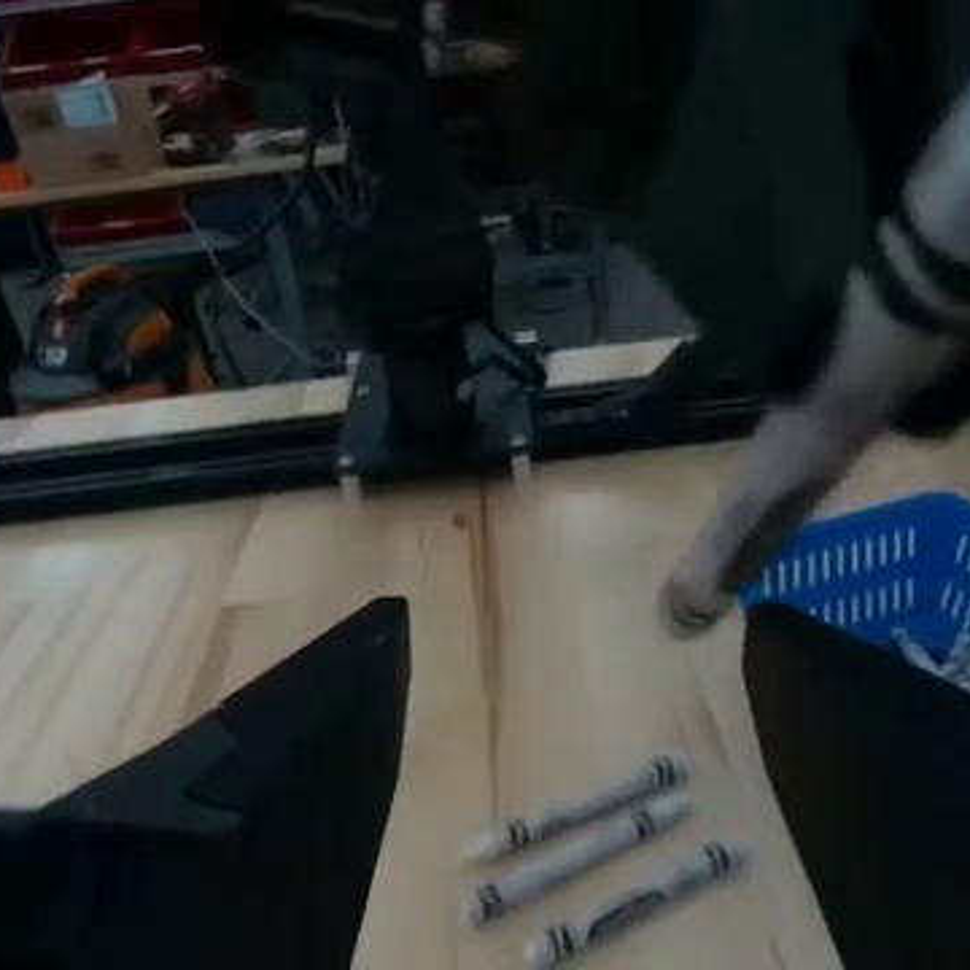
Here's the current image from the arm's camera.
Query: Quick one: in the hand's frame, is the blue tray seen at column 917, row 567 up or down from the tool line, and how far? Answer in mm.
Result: Move 107mm down.
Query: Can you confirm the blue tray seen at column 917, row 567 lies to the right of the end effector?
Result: yes
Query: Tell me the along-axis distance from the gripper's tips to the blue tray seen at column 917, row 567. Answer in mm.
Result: Looks like 256mm.
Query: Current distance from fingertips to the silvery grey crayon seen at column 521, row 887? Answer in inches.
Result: approx 8.7in
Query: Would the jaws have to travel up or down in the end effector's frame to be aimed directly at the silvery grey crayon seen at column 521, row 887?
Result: Move down.
